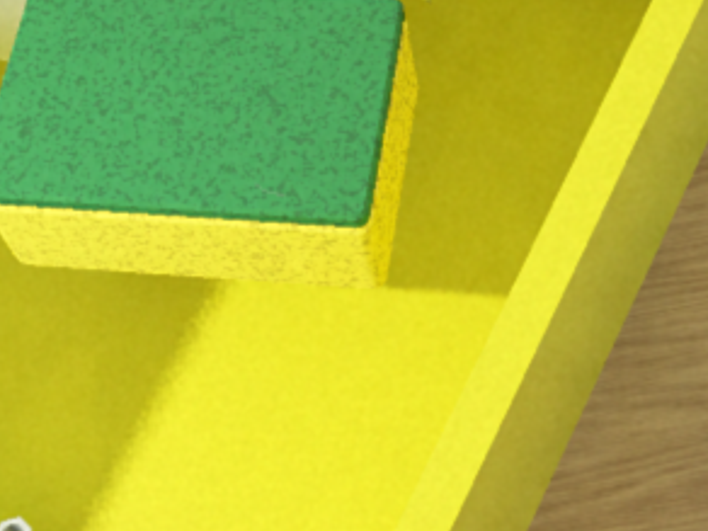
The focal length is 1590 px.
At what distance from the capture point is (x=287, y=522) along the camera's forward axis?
47.8 cm

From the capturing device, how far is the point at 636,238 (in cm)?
42.0

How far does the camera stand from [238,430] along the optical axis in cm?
49.0

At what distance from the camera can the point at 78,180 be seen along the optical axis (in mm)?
407

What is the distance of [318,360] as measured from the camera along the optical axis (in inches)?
19.54

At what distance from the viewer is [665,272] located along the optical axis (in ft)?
1.64
